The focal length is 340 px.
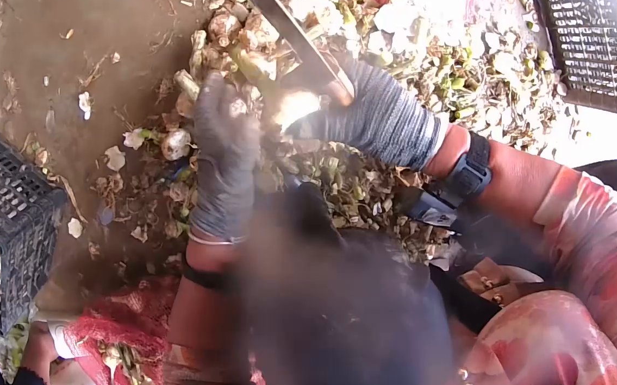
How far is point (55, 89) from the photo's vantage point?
47.3 cm

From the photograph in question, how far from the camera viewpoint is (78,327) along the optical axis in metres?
0.499

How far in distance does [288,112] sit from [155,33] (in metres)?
0.362

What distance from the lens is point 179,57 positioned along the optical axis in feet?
1.578

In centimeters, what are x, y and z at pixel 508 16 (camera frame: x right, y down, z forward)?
(40.4, -34.4, 51.3)

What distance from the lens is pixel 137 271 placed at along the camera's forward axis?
0.610 meters

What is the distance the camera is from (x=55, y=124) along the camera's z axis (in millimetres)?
494

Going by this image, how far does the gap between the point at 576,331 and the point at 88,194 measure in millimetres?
721

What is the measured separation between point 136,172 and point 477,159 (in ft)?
1.726

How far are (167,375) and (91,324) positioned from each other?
0.335 m

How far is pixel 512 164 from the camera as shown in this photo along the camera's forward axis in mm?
253

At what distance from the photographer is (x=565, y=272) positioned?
242mm

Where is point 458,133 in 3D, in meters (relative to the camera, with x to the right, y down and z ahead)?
(0.132, -0.049, 0.270)

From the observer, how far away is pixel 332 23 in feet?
1.420

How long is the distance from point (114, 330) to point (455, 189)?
608 mm

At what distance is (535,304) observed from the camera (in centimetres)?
19.5

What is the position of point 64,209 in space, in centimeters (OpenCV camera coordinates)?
(-50.1, 4.8, 55.5)

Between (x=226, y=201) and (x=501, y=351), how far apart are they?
246mm

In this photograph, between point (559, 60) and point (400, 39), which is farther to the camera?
point (559, 60)
